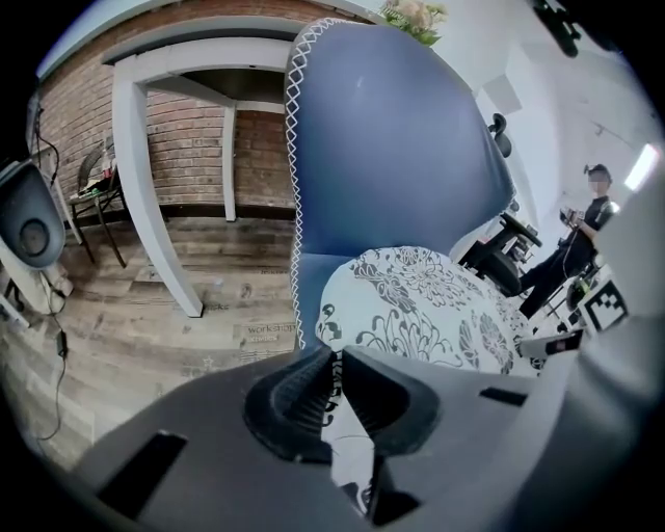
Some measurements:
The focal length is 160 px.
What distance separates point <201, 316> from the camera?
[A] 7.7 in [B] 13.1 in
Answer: B
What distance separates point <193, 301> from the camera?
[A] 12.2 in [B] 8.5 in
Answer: A
